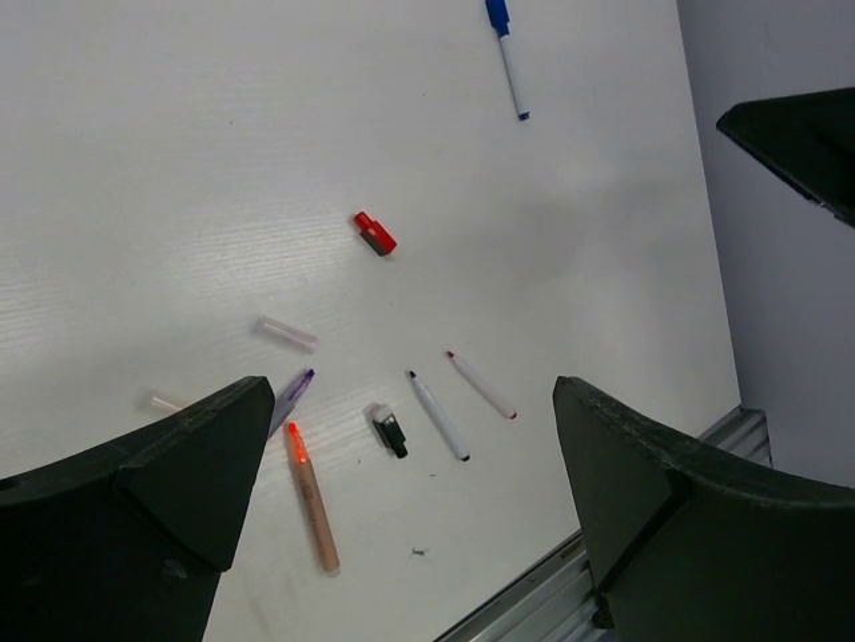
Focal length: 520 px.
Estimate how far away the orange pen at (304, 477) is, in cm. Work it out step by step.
Actual size ≈ 10.2 cm
Endpoints: (289, 425), (333, 570)
Size in the image = √((333 - 289)² + (570 - 425)²) = 152 px
Depth = focal length · actual size / size in the image = 520 · 10.2 / 152 = 34.9 cm
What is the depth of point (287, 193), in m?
0.34
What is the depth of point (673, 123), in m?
0.62
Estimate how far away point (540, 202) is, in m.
0.48
